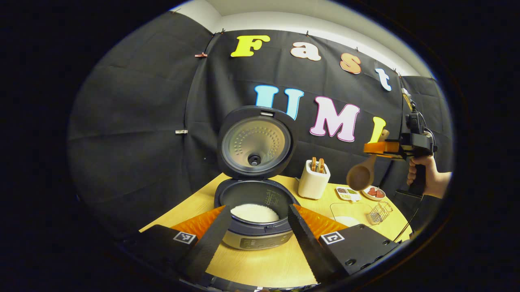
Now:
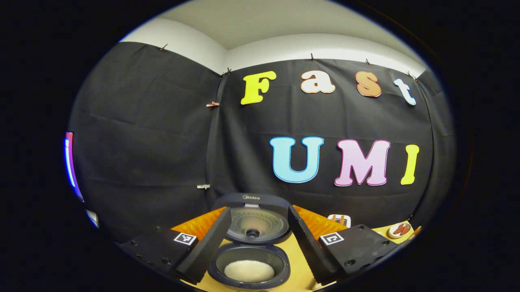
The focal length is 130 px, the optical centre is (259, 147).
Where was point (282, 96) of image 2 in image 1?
[272, 54]
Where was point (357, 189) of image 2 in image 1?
[329, 141]
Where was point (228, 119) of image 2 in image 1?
[215, 67]
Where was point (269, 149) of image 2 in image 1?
[254, 94]
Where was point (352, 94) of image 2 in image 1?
[334, 66]
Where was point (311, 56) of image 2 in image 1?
[306, 32]
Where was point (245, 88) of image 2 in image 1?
[238, 44]
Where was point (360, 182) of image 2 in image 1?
[331, 135]
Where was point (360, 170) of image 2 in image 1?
[332, 124]
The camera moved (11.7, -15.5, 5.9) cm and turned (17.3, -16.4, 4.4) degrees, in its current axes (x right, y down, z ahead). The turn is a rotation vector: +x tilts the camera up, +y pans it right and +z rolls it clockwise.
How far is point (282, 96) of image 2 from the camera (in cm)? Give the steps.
In image 1: (272, 54)
Lens distortion: too large to triangulate
Depth by eye ~ 83.7 cm
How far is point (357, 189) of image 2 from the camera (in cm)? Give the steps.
In image 1: (329, 141)
Lens distortion: too large to triangulate
Depth by eye ~ 54.9 cm
